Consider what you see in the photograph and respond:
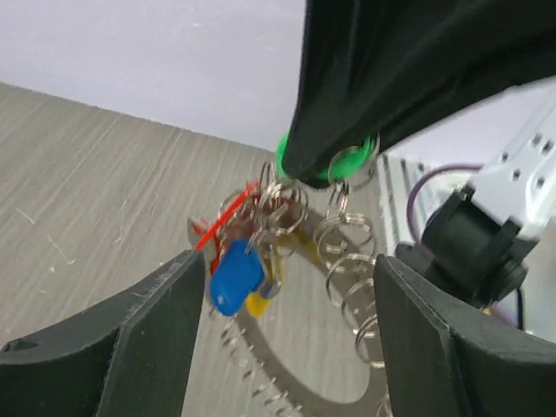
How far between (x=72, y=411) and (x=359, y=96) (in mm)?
121

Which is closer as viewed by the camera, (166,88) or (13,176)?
(13,176)

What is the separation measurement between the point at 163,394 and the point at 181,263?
0.037m

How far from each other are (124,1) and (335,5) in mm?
539

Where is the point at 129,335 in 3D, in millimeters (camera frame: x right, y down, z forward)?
(-27, 23, 82)

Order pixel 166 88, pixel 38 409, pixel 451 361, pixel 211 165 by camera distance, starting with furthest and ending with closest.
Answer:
pixel 166 88
pixel 211 165
pixel 451 361
pixel 38 409

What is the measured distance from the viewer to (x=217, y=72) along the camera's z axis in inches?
25.53

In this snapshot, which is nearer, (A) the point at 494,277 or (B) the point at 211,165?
(A) the point at 494,277

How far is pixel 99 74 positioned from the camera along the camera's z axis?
67.1 cm

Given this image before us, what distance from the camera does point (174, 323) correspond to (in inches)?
4.36

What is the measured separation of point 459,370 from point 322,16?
12.9cm

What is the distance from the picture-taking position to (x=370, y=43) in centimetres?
14.8

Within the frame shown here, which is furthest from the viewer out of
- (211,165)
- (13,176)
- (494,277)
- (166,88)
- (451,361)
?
(166,88)

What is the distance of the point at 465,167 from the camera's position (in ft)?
2.331

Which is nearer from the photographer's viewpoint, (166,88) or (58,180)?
(58,180)

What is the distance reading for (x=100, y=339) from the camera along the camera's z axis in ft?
0.249

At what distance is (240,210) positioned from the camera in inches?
7.57

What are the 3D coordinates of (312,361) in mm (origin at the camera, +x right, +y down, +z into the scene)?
(31, 137, 405)

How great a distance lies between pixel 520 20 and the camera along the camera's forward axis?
109 millimetres

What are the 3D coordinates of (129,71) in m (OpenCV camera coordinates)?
(-0.215, -0.198, 0.662)

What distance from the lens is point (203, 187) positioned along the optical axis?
1.852 feet

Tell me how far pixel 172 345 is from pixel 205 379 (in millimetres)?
285
